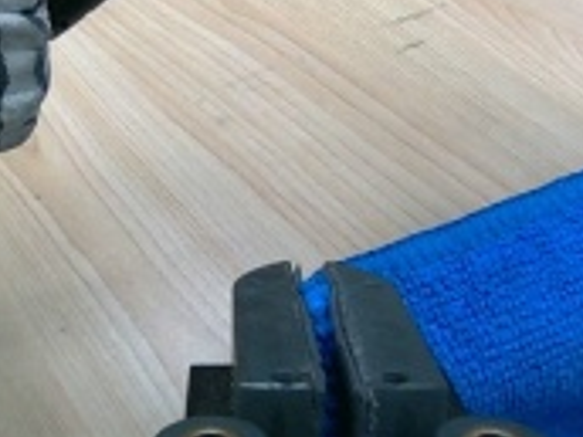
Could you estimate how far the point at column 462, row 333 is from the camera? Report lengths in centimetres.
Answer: 11.5 centimetres
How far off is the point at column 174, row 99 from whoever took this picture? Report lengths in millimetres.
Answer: 315 millimetres
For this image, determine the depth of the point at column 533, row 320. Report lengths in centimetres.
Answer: 12.0 centimetres
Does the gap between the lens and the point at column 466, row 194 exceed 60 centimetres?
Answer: nope
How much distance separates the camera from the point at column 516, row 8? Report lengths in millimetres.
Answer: 373 millimetres
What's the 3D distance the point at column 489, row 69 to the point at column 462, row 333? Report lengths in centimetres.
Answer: 24.1 centimetres
